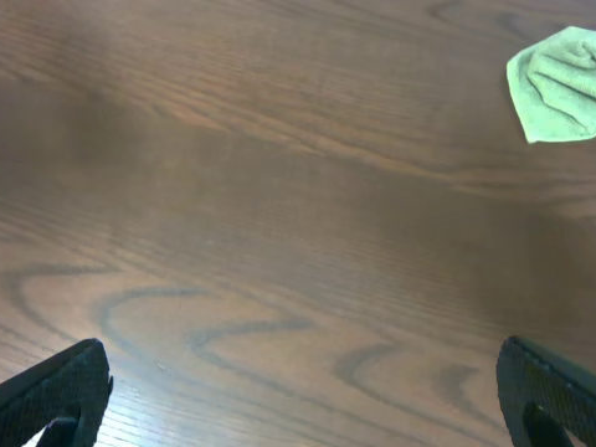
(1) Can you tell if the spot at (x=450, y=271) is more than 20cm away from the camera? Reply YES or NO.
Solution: YES
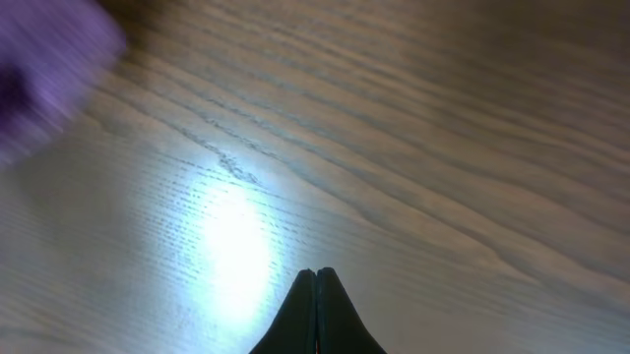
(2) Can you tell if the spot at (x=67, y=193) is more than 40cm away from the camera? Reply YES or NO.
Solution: NO
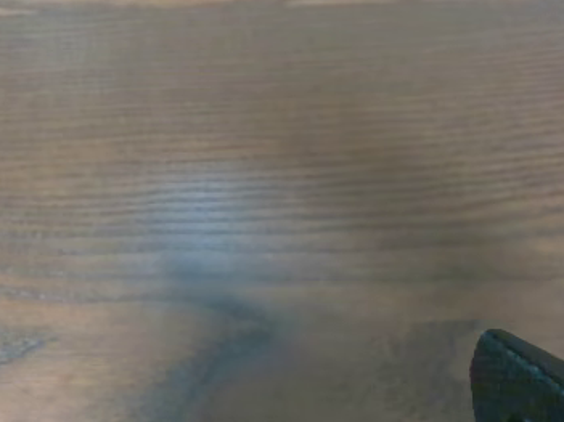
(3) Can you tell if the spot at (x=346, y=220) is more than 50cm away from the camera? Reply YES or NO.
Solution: NO
